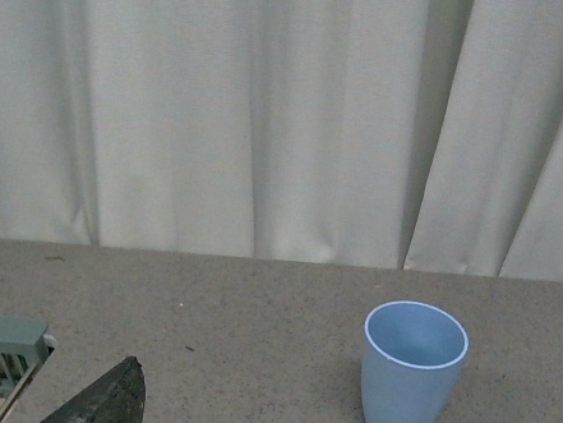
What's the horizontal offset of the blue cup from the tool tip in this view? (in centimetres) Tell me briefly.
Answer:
8.5 cm right to line up with the blue cup.
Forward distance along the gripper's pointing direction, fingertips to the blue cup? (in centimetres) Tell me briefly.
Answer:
27.3 cm.
